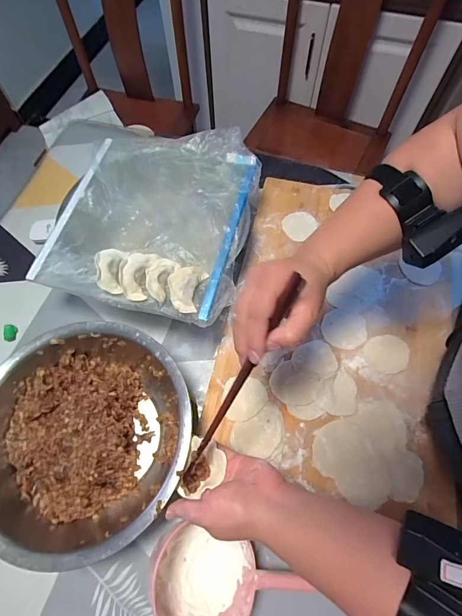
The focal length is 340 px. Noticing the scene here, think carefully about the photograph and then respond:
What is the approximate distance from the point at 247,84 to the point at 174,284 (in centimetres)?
119.8

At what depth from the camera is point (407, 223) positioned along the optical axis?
1.117ft

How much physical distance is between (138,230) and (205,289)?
14.8cm

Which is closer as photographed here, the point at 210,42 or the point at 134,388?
the point at 134,388

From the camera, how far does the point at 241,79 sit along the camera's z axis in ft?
4.275

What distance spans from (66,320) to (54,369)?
119mm

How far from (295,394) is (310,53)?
3.969 ft

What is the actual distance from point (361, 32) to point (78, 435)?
1305 mm

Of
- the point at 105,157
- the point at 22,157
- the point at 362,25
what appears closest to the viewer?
the point at 105,157

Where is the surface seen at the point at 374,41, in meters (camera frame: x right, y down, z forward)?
(0.450, -0.839, 1.084)

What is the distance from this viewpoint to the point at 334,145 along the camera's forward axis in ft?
4.101

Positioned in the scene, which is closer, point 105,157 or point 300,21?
point 105,157

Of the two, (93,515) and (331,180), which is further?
(331,180)

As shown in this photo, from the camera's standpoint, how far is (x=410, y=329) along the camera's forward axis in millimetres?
549

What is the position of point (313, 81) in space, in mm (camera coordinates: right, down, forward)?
(301, -826, 1258)

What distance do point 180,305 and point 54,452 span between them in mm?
245

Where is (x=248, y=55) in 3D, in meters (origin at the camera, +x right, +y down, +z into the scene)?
(0.063, -0.910, 1.242)

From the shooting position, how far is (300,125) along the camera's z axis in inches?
50.53

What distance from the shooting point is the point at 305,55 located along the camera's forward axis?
3.891 feet

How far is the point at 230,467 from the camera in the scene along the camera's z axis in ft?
1.236

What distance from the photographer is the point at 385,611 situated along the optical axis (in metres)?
0.239

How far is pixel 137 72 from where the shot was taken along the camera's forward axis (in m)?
1.415

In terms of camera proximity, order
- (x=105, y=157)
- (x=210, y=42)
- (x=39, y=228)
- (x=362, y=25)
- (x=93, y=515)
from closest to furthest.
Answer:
1. (x=93, y=515)
2. (x=105, y=157)
3. (x=39, y=228)
4. (x=362, y=25)
5. (x=210, y=42)
